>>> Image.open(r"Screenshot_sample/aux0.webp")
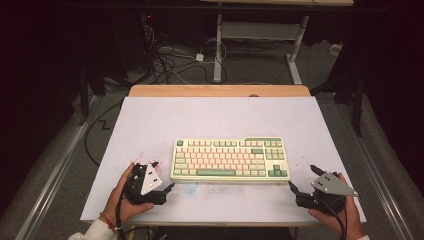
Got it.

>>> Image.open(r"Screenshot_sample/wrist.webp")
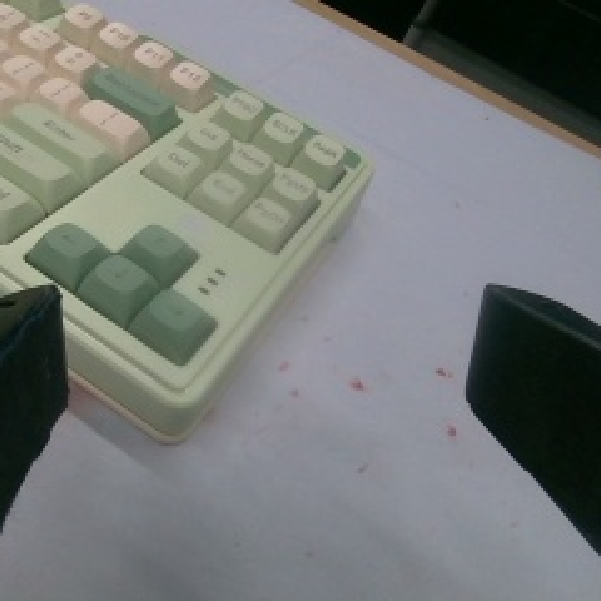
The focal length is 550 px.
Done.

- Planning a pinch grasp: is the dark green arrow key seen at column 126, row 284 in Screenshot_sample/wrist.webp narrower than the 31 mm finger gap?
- yes
